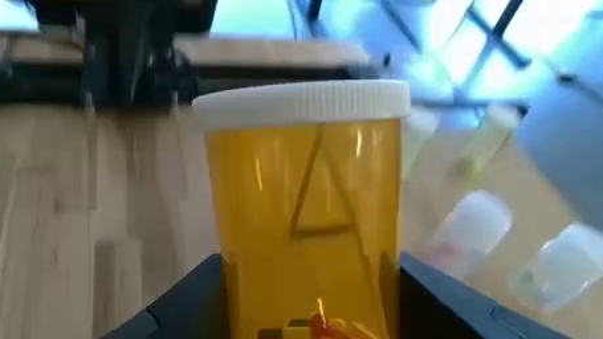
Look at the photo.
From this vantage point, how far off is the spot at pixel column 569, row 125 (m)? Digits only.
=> 2.563
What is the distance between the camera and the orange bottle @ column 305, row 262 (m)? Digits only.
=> 0.085
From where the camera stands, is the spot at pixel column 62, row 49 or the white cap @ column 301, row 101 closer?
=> white cap @ column 301, row 101
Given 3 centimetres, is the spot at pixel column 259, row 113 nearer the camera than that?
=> No.
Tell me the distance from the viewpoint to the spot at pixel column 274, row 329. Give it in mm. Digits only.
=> 87
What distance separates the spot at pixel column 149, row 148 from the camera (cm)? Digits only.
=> 52.1
